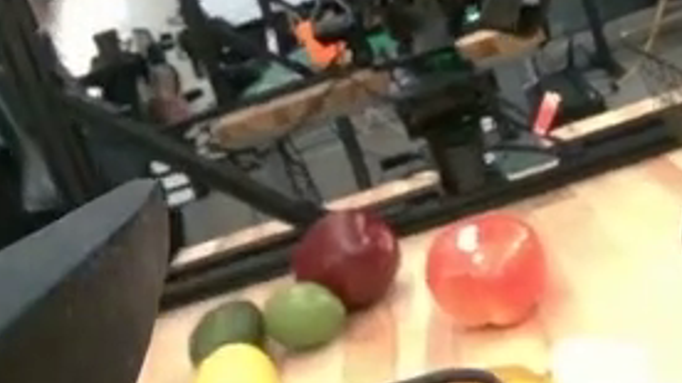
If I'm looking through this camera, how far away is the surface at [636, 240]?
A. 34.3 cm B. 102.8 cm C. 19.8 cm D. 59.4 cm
D

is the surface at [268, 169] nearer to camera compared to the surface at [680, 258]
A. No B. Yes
A

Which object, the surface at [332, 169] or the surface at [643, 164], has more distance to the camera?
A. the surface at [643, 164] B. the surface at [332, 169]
B

